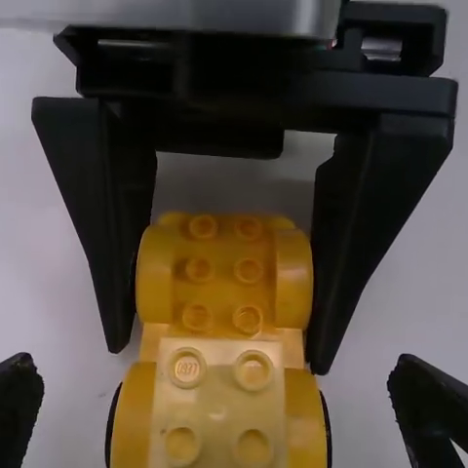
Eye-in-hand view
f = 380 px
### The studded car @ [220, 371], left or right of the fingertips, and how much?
right 2 mm

